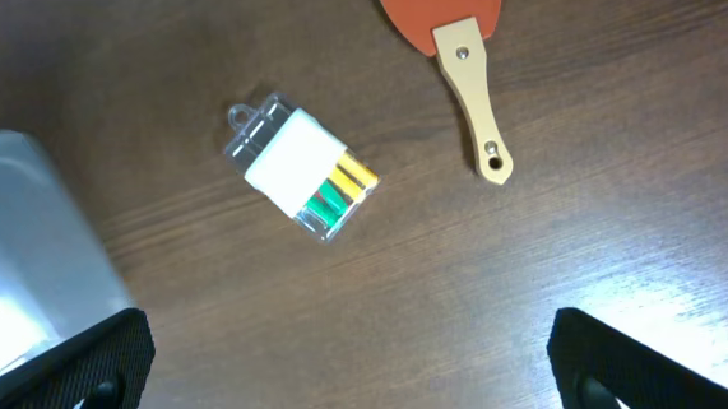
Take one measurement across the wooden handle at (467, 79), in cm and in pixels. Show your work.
Actual size ≈ 12.8 cm
Edges: (454, 23), (493, 182)
Size in the image = √((493 - 454)² + (182 - 23)²) = 164 px
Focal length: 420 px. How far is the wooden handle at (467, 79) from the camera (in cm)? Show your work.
Distance = focal length × actual size / size in the image = 420 × 12.8 / 164 = 32.8 cm
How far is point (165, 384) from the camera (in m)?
0.357
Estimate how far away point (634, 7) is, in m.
0.323
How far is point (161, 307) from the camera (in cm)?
36.0
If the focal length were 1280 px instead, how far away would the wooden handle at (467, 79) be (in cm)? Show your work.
Distance = focal length × actual size / size in the image = 1280 × 12.8 / 164 = 99.9 cm
